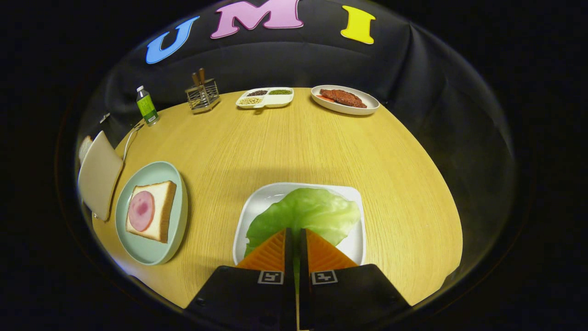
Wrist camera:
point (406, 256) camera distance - 124 mm
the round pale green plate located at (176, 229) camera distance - 118 mm
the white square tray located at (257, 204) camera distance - 174 mm
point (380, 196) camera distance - 186 mm
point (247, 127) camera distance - 295 mm
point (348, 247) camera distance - 147 mm
